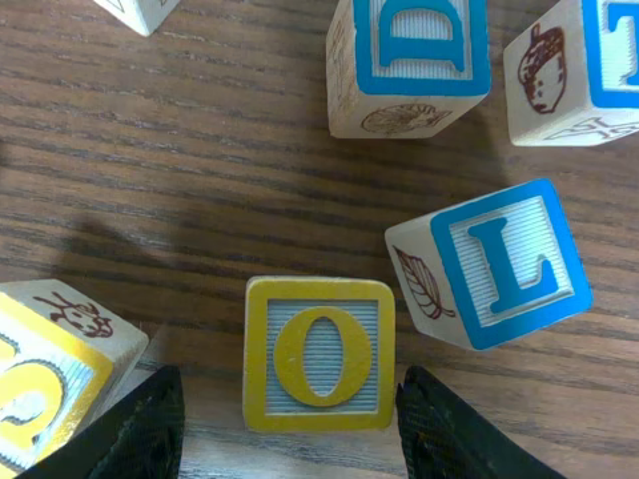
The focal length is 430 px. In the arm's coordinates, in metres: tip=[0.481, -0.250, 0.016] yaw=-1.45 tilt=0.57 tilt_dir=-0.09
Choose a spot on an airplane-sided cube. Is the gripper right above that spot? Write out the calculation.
Airplane-sided cube: at (318, 337)
Where the gripper would land: (283, 392)
Offset right in the picture ≈ 0.005 m
Offset up in the picture ≈ 0.014 m
Picture right, in the arm's axes = (cos(yaw), sin(yaw)) = (cos(-1.45), sin(-1.45)) = (0.121, -0.993)
Picture up, in the arm's axes = (-sin(yaw), cos(yaw)) = (0.993, 0.121)
Move = offset right × picture right + offset up × picture up = 0.005 × (0.121, -0.993) + 0.014 × (0.993, 0.121) = (0.015, -0.003) m
Goal = tip + move = (0.481, -0.250) + (0.015, -0.003) = (0.496, -0.253) m
Length of the move = √(0.015² + (-0.003)²) = 0.015 m
Lined up (within 0.02 m)? 0.015 < 0.02, so yes
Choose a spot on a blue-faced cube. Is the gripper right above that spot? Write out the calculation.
Blue-faced cube: at (485, 254)
Where the gripper would land: (283, 392)
Offset right in the picture ≈ 0.040 m
Offset up in the picture ≈ 0.030 m
Picture right, in the arm's axes = (cos(yaw), sin(yaw)) = (cos(-1.45), sin(-1.45)) = (0.121, -0.993)
Picture up, in the arm's axes = (-sin(yaw), cos(yaw)) = (0.993, 0.121)
Move = offset right × picture right + offset up × picture up = 0.040 × (0.121, -0.993) + 0.030 × (0.993, 0.121) = (0.035, -0.036) m
Goal = tip + move = (0.481, -0.250) + (0.035, -0.036) = (0.516, -0.286) m
Length of the move = √(0.035² + (-0.036)²) = 0.050 m
Lined up (within 0.02 m)? 0.050 ≥ 0.02, so no
